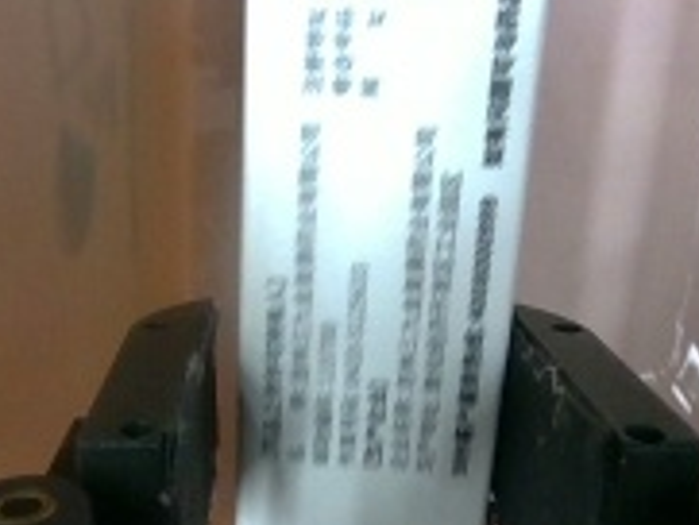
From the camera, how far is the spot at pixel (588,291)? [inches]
7.3 inches
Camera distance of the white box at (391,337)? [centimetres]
7.9 centimetres
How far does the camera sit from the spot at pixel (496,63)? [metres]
0.075 metres
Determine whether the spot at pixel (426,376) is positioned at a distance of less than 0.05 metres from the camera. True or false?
False
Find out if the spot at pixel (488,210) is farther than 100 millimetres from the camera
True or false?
False
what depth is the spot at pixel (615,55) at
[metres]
0.173 metres
